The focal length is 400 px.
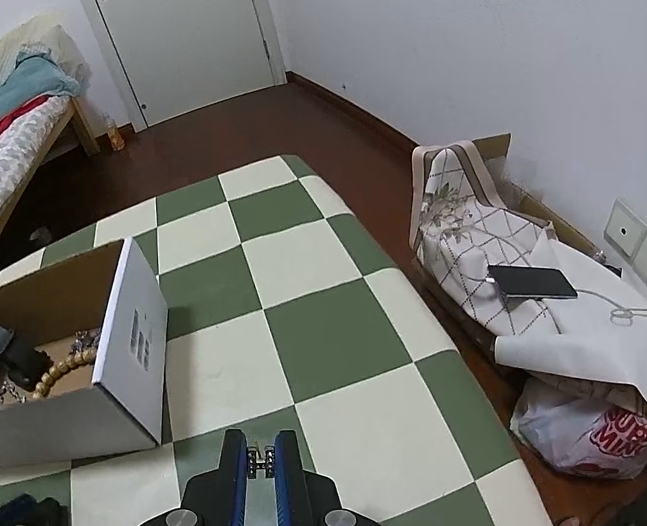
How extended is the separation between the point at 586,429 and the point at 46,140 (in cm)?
165.8

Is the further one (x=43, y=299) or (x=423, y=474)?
(x=43, y=299)

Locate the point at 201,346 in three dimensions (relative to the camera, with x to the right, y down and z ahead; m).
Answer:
(-0.080, 0.054, 0.247)

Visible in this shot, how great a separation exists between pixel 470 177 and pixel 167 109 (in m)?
1.87

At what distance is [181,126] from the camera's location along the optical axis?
6.310 feet

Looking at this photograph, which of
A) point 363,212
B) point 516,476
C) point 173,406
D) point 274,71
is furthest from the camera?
point 274,71

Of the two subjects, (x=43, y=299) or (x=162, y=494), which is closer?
(x=162, y=494)

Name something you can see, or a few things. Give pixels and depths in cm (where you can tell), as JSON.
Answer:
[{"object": "phone", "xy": [529, 283], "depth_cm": 56.5}, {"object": "door", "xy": [166, 0]}, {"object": "box", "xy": [134, 348], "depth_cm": 19.5}]

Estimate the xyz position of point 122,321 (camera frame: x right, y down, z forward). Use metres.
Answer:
(-0.105, 0.028, 0.188)

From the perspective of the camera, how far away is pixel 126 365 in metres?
0.18

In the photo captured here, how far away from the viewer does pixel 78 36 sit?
1.54 meters

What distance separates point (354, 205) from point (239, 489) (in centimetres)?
109.7

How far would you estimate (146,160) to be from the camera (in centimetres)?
165.3

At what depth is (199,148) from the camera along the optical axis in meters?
1.63

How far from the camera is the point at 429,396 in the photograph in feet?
0.67

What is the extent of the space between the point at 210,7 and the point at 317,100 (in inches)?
31.26

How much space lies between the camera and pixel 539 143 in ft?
2.35

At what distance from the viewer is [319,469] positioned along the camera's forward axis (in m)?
0.18
